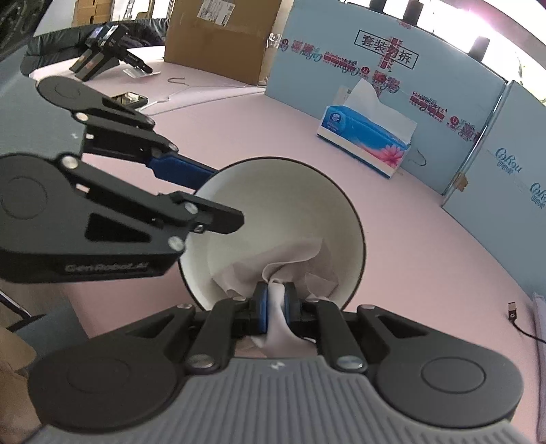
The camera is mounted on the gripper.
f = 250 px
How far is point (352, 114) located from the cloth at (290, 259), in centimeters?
36.3cm
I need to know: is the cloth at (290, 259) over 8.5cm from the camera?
Yes
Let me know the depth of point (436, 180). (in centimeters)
44.0cm
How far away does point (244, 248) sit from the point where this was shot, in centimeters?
15.6cm
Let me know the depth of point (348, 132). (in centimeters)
41.1cm
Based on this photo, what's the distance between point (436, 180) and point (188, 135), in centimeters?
46.8cm
